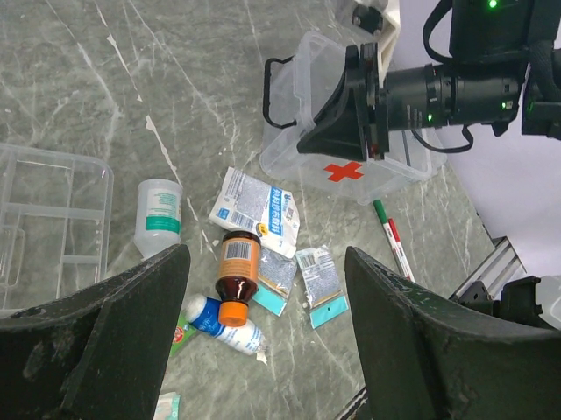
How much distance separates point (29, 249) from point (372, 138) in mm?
337

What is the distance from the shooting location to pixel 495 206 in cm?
77.3

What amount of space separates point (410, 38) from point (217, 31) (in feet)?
1.634

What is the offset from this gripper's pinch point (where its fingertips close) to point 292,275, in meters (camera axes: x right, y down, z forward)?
(0.015, 0.059, 0.278)

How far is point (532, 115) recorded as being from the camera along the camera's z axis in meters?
0.268

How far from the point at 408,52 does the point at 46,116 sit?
762 mm

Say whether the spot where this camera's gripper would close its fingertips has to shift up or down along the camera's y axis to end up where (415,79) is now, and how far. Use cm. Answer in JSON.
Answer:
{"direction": "up", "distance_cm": 13.7}

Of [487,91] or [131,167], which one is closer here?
[487,91]

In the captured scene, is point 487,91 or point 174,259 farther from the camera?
point 487,91

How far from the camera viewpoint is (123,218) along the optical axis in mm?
363

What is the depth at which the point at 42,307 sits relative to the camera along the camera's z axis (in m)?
0.080

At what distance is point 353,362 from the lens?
455mm

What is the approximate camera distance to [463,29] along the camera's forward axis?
26.4cm

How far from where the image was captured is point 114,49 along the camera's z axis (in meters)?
0.421

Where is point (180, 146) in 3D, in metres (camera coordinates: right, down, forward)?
(-0.123, -0.082, 0.425)

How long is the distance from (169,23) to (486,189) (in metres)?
0.724

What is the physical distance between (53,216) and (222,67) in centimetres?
30.9

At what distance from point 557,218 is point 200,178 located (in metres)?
0.721

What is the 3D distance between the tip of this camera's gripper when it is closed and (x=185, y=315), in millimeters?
231

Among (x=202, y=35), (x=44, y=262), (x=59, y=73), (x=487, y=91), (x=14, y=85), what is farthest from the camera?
(x=202, y=35)

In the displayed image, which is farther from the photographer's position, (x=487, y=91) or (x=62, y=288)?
(x=62, y=288)

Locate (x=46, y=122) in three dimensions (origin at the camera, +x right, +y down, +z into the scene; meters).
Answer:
(-0.243, -0.093, 0.353)

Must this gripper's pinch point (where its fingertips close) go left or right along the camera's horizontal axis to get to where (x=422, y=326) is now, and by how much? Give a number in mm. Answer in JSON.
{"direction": "right", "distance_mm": 29}

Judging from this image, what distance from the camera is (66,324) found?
65 millimetres

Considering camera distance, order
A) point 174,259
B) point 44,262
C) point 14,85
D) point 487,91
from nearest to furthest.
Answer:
point 174,259 < point 487,91 < point 44,262 < point 14,85

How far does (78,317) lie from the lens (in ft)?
0.232

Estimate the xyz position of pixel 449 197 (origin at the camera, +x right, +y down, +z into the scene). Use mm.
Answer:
(352, -31, 709)
